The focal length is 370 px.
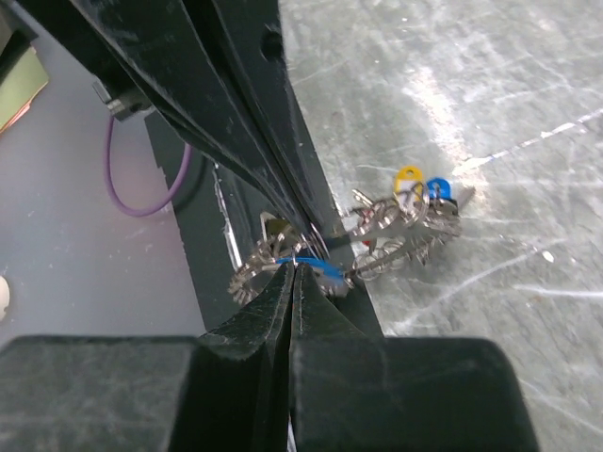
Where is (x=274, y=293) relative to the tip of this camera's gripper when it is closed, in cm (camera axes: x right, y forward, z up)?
(-0.5, -4.2, -0.2)

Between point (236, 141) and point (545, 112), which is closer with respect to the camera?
point (236, 141)

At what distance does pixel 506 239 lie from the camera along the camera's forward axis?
277 millimetres

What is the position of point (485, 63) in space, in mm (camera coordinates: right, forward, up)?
(146, 302, 132)

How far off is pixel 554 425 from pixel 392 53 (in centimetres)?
31.6

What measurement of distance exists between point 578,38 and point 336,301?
0.280 metres

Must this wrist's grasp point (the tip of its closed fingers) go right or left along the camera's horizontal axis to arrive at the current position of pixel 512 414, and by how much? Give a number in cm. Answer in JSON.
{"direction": "right", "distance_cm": 2.2}

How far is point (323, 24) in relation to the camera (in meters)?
0.359

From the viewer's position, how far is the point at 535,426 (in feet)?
0.831

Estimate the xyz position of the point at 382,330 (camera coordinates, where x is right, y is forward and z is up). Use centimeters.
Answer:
(6.0, 29.7, -8.5)

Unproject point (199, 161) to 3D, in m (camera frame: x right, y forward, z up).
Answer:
(-0.111, 0.376, 0.064)

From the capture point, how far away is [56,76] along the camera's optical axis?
1.551 ft

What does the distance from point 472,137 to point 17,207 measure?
1.723 ft

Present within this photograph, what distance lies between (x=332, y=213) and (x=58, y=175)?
346 millimetres

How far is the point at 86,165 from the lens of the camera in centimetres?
43.0

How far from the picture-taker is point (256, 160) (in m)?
0.129

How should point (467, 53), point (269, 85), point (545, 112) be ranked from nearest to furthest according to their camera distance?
point (269, 85) < point (545, 112) < point (467, 53)

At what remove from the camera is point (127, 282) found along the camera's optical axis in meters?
0.383

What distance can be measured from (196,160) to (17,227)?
268 mm

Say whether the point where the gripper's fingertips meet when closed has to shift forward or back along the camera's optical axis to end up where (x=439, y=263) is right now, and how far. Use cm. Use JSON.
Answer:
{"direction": "forward", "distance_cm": 14.1}

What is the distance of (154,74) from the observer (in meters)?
0.099

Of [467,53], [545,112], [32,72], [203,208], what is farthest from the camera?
[32,72]

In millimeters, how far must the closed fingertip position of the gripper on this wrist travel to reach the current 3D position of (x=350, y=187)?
187

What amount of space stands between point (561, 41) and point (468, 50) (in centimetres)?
6.6

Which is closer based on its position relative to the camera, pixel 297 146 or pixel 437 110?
pixel 297 146

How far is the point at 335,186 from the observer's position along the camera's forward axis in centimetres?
32.9

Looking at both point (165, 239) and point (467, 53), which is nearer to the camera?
point (467, 53)
